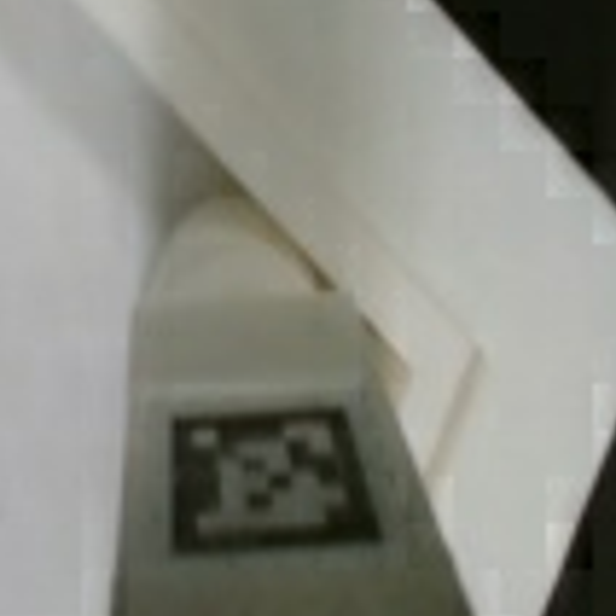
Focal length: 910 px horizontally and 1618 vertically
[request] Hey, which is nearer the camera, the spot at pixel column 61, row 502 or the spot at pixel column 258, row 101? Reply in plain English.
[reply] In the depth comparison of the spot at pixel column 61, row 502 and the spot at pixel column 258, row 101, the closer one is the spot at pixel column 258, row 101.
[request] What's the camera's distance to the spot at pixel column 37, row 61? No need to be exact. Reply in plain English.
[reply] The spot at pixel column 37, row 61 lies at roughly 6 inches from the camera.
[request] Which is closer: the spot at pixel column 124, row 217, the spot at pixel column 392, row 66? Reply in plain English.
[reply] Of the spot at pixel column 124, row 217 and the spot at pixel column 392, row 66, the shallower in depth is the spot at pixel column 392, row 66.
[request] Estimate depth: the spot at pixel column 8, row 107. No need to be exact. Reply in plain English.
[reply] From where the picture was taken, the spot at pixel column 8, row 107 is about 6 inches away.
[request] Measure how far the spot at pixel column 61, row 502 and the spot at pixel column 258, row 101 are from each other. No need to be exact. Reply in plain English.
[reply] The actual distance between the spot at pixel column 61, row 502 and the spot at pixel column 258, row 101 is close to 2 inches.
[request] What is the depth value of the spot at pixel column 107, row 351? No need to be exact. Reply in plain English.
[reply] The spot at pixel column 107, row 351 is at a depth of 6 inches.
